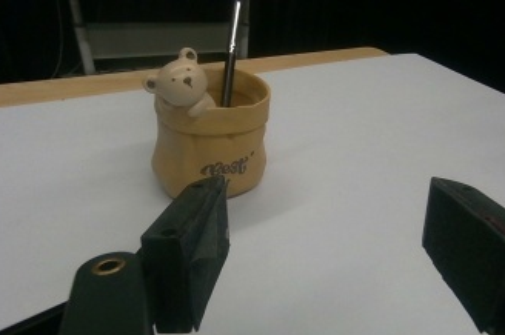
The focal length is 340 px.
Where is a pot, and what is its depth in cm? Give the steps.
Pixel: (210, 145)
Edge pixels: (157, 122), (267, 122)
Span in pixels = 267 - 157 = 110 px
Physical span ≈ 7.2 cm
Depth = focal length * physical span / span in pixels = 340 * 7.2 / 110 = 22.3 cm
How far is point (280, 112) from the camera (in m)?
0.377
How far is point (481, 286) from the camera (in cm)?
7.5
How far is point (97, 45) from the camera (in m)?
1.426
